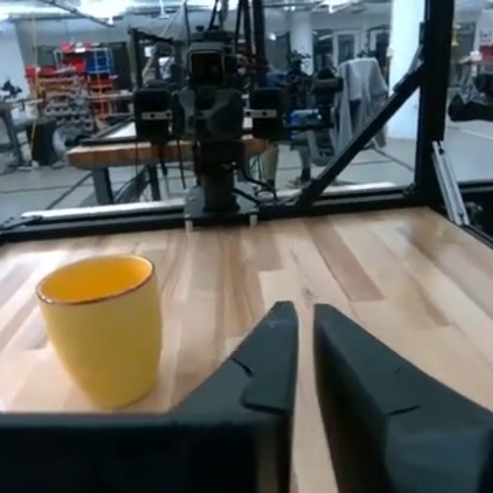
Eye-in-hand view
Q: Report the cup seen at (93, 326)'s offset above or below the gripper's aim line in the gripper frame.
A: down: 10.0 centimetres
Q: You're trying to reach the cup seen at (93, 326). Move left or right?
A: left
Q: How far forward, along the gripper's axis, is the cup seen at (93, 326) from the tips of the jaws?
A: roughly 17.4 centimetres
